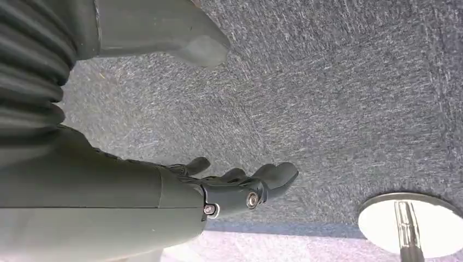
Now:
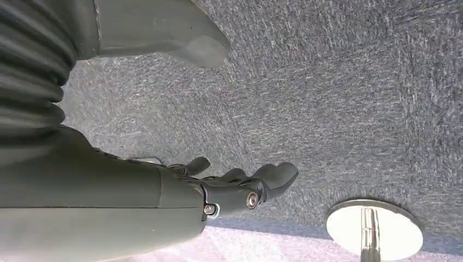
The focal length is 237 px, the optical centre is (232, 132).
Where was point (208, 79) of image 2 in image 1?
[222, 81]
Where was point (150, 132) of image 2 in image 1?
[168, 140]
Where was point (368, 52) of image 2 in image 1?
[391, 33]
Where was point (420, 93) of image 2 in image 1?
[453, 71]
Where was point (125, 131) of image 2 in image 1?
[143, 141]
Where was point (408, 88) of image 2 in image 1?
[439, 67]
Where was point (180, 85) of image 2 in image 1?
[195, 89]
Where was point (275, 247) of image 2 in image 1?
[304, 250]
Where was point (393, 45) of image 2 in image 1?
[419, 22]
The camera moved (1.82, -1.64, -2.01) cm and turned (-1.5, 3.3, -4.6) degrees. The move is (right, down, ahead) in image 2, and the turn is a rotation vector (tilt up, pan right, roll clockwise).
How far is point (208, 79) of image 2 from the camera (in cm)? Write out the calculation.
Same point in image 1: (222, 81)
Lens distortion: small
Without the rotation = (222, 81) rotated by (1.5, -3.3, 4.6) degrees = (213, 73)
Disparity in y = 73 - 79 = -6 px, too small to triangulate
Estimated depth ≈ 80.1 cm
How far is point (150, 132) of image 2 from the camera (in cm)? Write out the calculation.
Same point in image 1: (168, 140)
Lens distortion: small
Without the rotation = (168, 140) rotated by (1.5, -3.3, 4.6) degrees = (153, 128)
Disparity in y = 128 - 132 = -4 px, too small to triangulate
Estimated depth ≈ 110.5 cm
